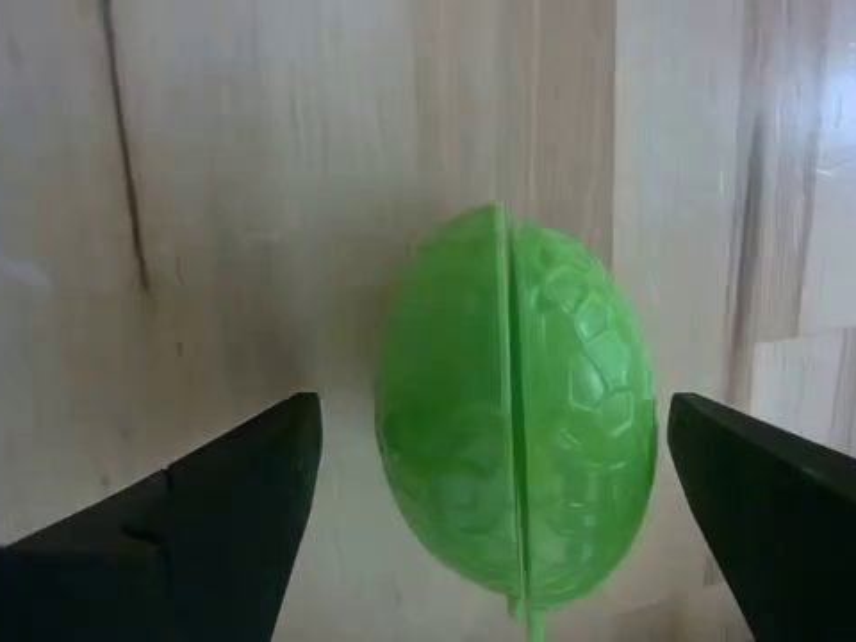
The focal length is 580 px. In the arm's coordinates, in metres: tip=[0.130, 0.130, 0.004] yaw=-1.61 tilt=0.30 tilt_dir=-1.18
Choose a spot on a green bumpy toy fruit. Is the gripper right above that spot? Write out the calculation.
Green bumpy toy fruit: at (518, 425)
Spot straight below the gripper: (511, 419)
Offset right in the image ≈ -0.007 m
Offset up in the image ≈ 0.009 m
Image right, in the arm's axes = (cos(yaw), sin(yaw)) = (cos(-1.61), sin(-1.61)) = (-0.039, -0.999)
Image up, in the arm's axes = (-sin(yaw), cos(yaw)) = (0.999, -0.039)
Move = offset right × image right + offset up × image up = -0.007 × (-0.039, -0.999) + 0.009 × (0.999, -0.039) = (0.009, 0.007) m
New position = tip + move = (0.130, 0.130) + (0.009, 0.007) = (0.139, 0.137) m
Distance to move = √(0.009² + 0.007²) = 0.011 m
Lined up (within 0.02 m)? 0.011 < 0.02, so yes
